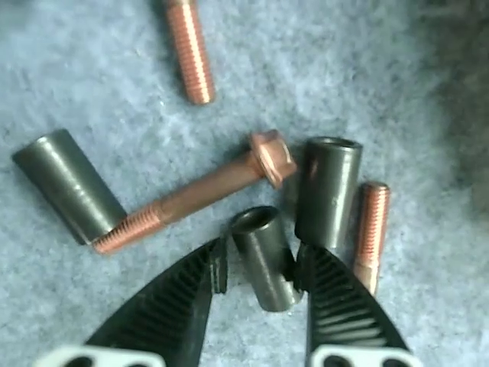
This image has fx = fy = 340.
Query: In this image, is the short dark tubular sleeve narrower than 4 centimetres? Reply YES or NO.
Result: YES
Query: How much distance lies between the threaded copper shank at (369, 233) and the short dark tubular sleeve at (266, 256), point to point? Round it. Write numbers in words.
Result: Four centimetres
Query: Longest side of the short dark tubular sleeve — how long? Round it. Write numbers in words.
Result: Four centimetres
